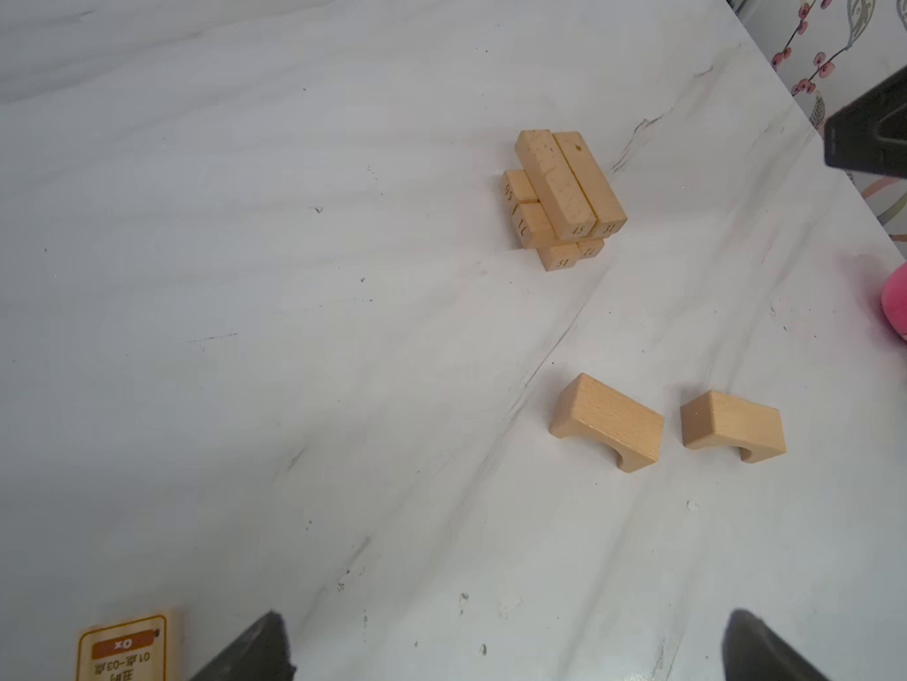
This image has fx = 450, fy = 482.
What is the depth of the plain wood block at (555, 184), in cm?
29.6
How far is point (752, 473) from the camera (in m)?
0.319
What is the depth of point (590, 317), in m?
0.322
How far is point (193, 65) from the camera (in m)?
0.287
